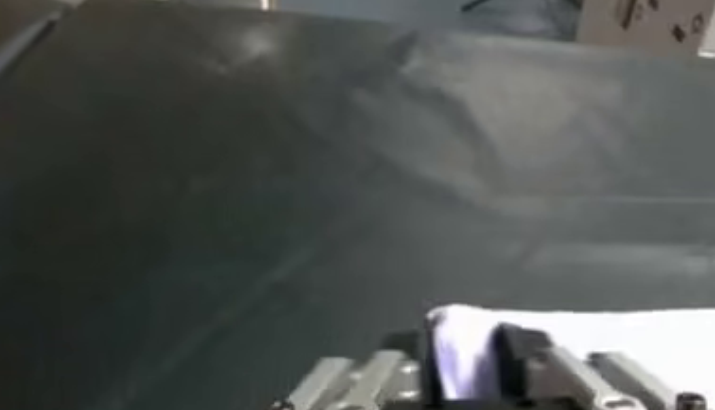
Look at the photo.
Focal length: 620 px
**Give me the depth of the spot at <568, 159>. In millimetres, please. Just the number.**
315

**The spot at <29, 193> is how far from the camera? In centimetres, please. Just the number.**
28.7

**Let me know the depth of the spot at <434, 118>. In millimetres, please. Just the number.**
338

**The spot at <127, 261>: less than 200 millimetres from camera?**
No

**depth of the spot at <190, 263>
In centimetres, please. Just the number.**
25.9

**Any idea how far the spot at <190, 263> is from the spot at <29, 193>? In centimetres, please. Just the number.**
8.3

